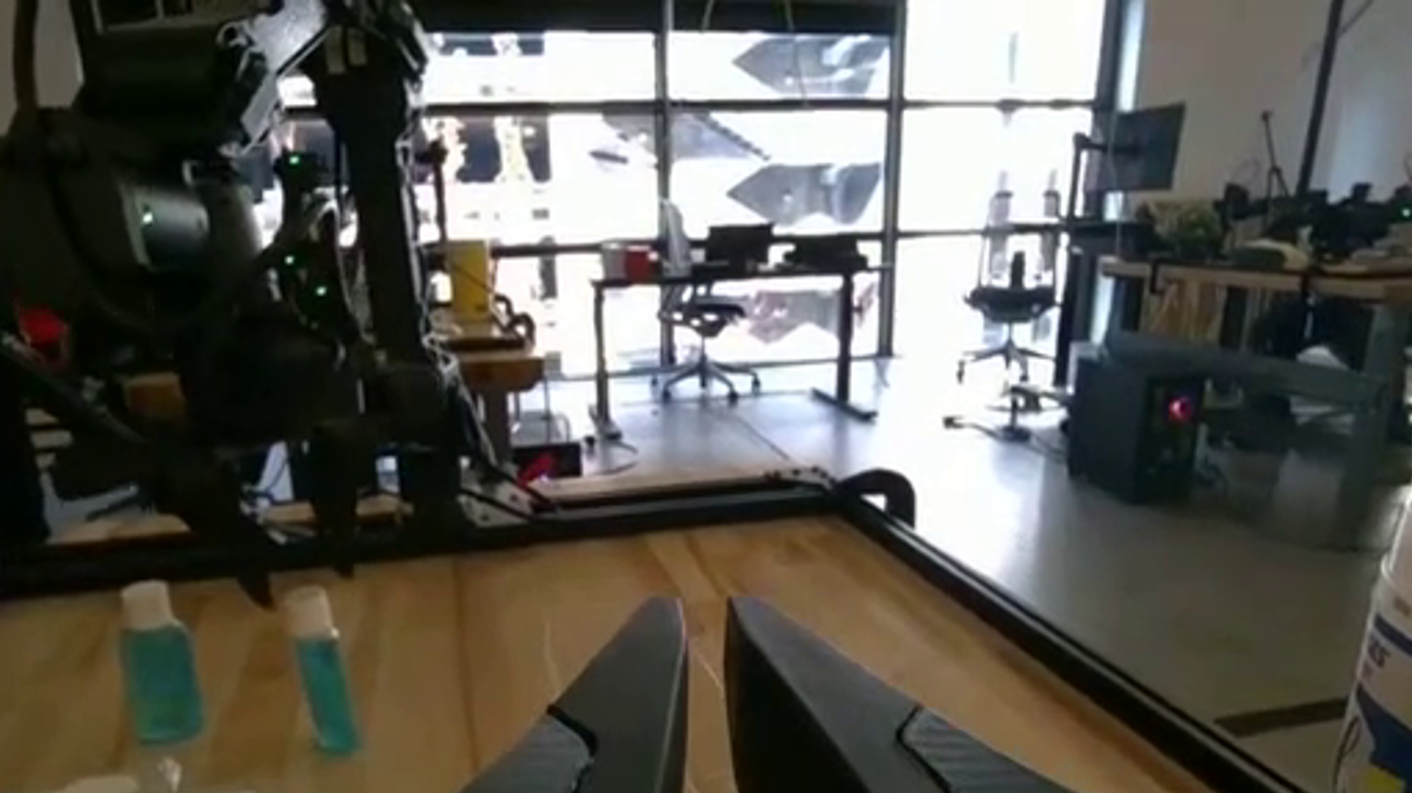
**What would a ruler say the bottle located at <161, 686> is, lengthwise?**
That's around 9.2 centimetres.

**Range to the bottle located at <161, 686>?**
About 49.4 centimetres from the camera.

